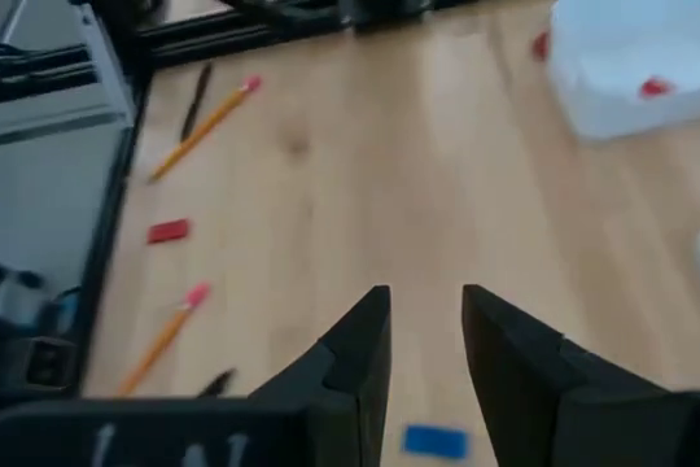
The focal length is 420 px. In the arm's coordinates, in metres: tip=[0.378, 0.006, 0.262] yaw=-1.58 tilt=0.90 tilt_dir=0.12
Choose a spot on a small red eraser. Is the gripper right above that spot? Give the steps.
Small red eraser: at (169, 231)
Going straight down, the gripper lands at: (459, 422)
Error right in the image ~ -0.306 m
Error up in the image ~ 0.199 m
Image right, in the arm's axes = (cos(yaw), sin(yaw)) = (cos(-1.58), sin(-1.58)) = (-0.009, -1.000)
Image up, in the arm's axes = (-sin(yaw), cos(yaw)) = (1.000, -0.009)
Move = error right * image right + error up * image up = -0.306 * (-0.009, -1.000) + 0.199 * (1.000, -0.009) = (0.202, 0.304) m
Goal = tip + move = (0.378, 0.006) + (0.202, 0.304) = (0.580, 0.310) m
Length of the move = sqrt(0.202**2 + 0.304**2) = 0.365 m
Lined up (within 0.02 m)? 0.365 >= 0.02, so no
